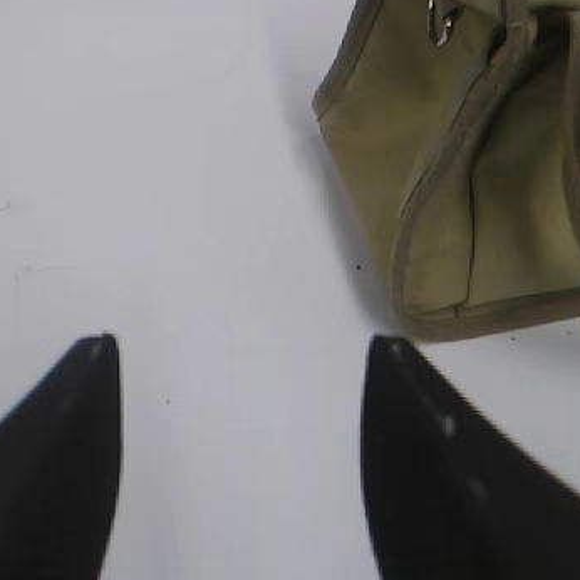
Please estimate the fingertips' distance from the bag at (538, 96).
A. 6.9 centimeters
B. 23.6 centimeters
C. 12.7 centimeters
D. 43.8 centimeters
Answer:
B
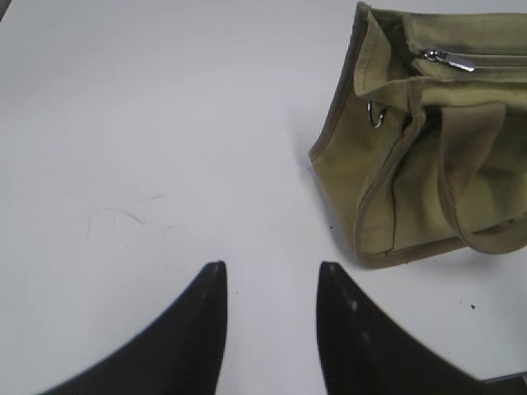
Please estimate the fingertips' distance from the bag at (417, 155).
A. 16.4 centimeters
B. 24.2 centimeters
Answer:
B
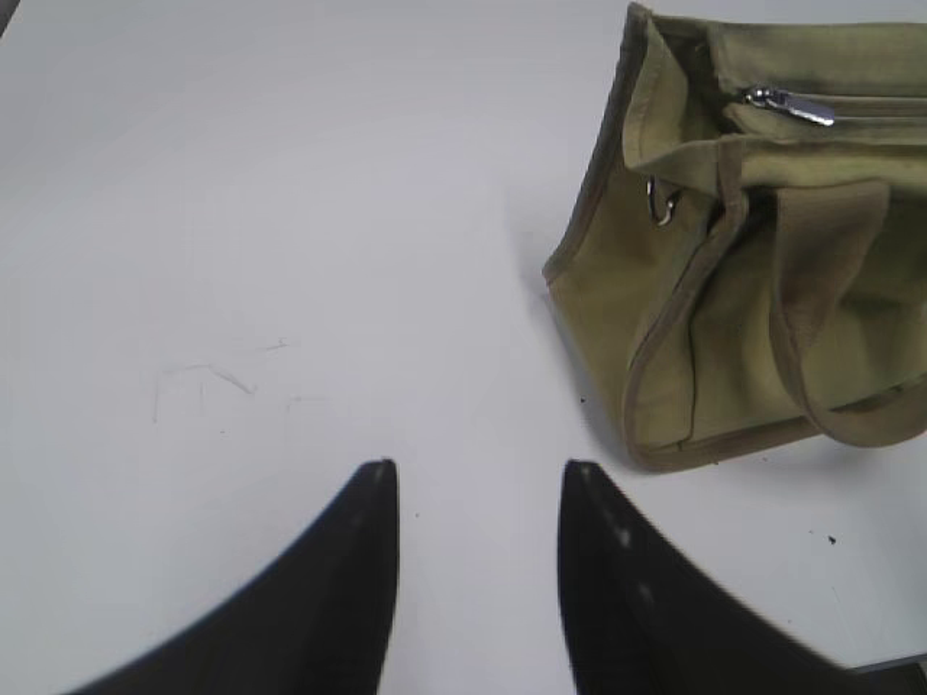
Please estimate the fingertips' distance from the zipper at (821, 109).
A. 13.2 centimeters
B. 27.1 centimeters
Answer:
B
